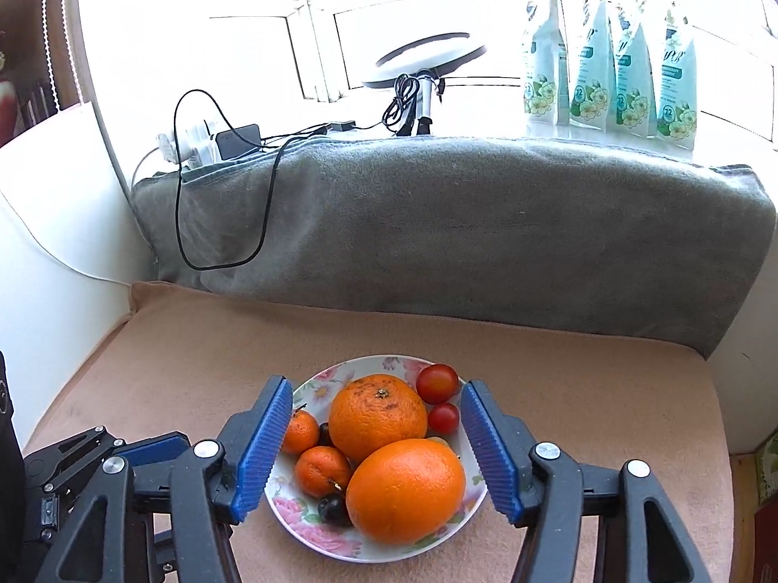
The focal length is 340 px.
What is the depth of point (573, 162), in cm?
19.9
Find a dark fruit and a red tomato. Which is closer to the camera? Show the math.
Dark fruit: pixel (333, 508), depth ≈ 19.2 cm
Red tomato: pixel (436, 381), depth ≈ 24.6 cm
Compare the depths: 19.2 < 24.6
Answer: dark fruit
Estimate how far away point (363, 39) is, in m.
0.83
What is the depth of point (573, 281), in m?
0.26
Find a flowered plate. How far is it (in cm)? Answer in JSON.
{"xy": [294, 508], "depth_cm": 20.3}
